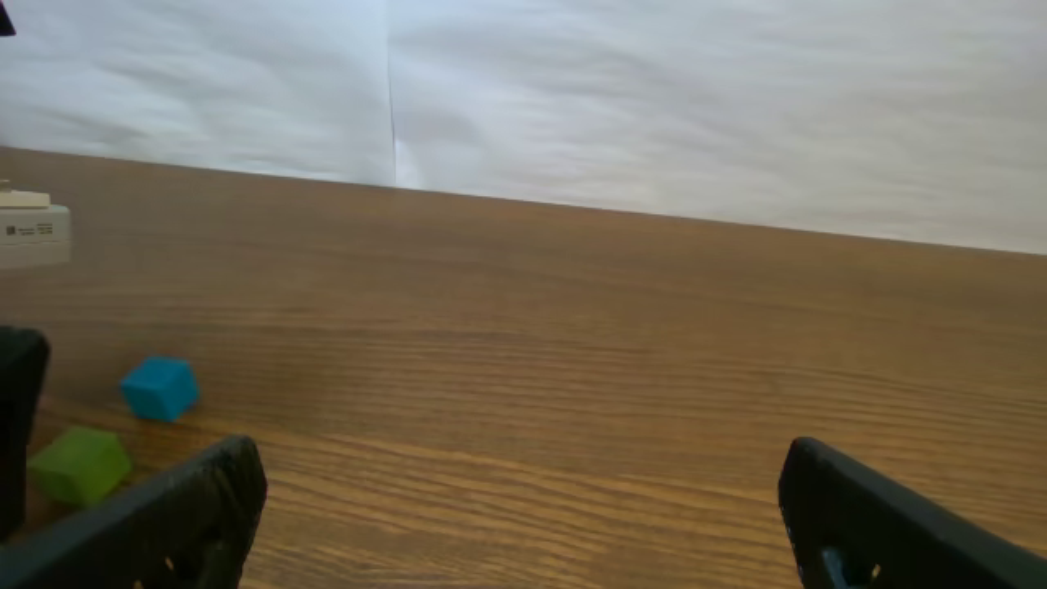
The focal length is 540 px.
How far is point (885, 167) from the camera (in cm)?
55.8
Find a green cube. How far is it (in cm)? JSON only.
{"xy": [77, 463], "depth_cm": 26.0}
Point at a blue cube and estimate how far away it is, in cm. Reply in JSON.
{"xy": [159, 388], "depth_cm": 31.3}
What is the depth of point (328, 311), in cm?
42.7
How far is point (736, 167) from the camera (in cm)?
58.2
